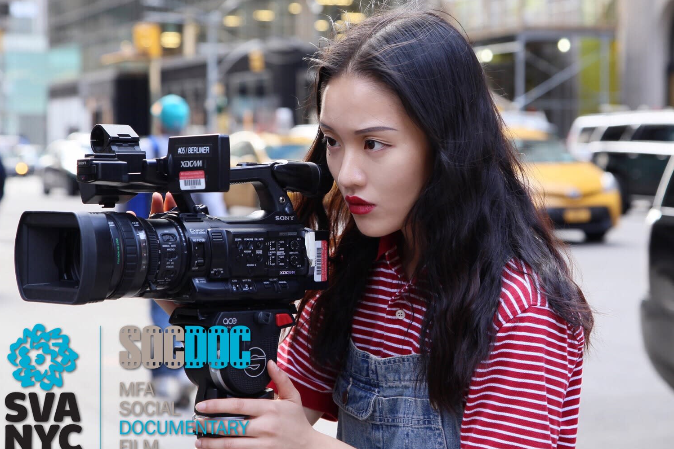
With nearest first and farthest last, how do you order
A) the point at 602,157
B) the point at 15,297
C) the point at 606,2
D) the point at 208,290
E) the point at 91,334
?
the point at 208,290, the point at 91,334, the point at 15,297, the point at 602,157, the point at 606,2

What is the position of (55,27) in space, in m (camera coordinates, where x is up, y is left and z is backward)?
(15.13, 21.54, -70.17)

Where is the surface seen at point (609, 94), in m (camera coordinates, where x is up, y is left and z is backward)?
(4.58, -9.60, -32.43)

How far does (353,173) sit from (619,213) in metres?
12.9

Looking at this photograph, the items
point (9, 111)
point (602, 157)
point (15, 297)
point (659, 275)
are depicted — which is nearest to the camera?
point (659, 275)

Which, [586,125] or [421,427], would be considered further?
[586,125]

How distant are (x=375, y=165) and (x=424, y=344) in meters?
0.32

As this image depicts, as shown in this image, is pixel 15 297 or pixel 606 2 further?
pixel 606 2

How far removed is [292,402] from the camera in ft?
5.04

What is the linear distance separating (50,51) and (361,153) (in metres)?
73.7

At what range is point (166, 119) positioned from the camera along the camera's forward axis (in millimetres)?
6017

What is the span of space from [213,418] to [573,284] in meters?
0.67

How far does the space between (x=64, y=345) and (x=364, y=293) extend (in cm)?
60

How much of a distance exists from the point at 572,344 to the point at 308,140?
13427mm

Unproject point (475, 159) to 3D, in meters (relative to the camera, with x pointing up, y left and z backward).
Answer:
(0.11, -0.24, -1.61)

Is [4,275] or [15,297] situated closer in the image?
[15,297]

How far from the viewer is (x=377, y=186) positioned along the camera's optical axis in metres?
1.60

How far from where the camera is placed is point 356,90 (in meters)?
1.59

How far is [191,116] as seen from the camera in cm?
4571

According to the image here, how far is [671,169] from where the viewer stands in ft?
15.6

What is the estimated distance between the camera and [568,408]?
1639 millimetres

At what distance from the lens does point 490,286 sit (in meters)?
1.54

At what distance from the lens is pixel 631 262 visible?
11.5 metres
